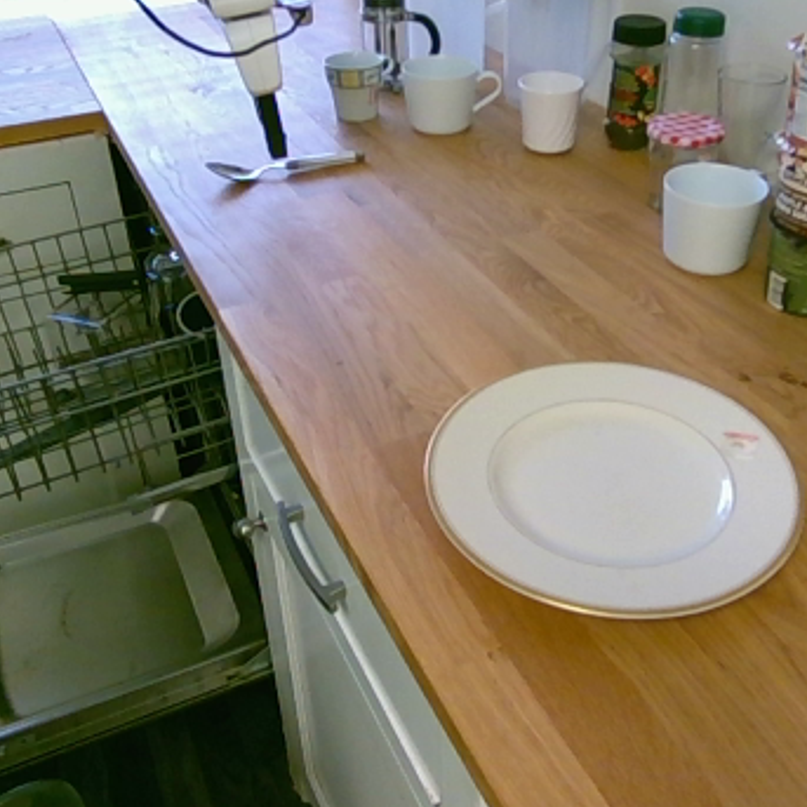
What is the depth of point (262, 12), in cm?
89.9
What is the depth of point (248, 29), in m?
0.90
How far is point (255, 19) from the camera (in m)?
0.90
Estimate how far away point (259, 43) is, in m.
0.90
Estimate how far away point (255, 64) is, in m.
0.91
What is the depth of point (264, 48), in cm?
90.7
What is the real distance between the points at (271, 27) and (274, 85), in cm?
5.8
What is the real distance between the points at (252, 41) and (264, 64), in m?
0.03
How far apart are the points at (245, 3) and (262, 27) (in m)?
0.03
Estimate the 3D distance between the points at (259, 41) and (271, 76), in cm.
3.6
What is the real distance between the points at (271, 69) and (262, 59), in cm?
1.3
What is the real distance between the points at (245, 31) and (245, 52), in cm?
2.0
